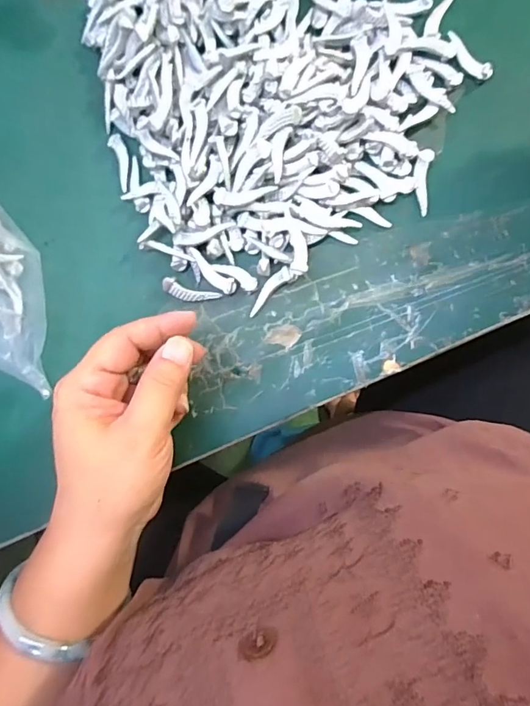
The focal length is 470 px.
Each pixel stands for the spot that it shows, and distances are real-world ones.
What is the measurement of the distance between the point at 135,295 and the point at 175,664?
0.21m

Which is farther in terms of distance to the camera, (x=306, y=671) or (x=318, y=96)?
(x=318, y=96)

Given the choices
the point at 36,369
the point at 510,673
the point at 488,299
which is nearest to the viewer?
the point at 510,673

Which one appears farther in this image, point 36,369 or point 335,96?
point 36,369

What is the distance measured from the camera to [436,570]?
171mm

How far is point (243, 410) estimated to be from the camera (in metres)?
0.30

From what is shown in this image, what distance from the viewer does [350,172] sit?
0.29 m

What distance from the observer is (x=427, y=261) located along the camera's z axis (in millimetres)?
286

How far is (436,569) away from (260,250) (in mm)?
205

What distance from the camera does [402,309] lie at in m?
0.29

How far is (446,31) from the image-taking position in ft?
0.95

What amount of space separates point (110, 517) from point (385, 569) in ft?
0.43

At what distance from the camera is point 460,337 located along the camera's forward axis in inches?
11.01

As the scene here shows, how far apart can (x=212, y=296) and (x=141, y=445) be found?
0.384 feet

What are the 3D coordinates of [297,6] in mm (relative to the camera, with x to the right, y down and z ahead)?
(22, -229, 308)

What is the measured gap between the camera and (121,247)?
0.32 m

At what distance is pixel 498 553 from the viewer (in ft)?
0.55

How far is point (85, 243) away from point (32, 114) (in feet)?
0.35

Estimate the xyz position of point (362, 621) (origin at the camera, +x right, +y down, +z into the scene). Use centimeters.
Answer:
(3.6, 9.8, 16.9)

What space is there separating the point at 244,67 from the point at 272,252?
0.368 ft

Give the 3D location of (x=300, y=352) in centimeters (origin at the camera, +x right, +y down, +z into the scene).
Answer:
(2.3, -0.1, 29.5)

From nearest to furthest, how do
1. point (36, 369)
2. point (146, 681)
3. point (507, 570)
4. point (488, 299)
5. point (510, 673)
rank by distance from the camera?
point (510, 673) < point (507, 570) < point (146, 681) < point (488, 299) < point (36, 369)

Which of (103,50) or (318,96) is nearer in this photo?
(318,96)
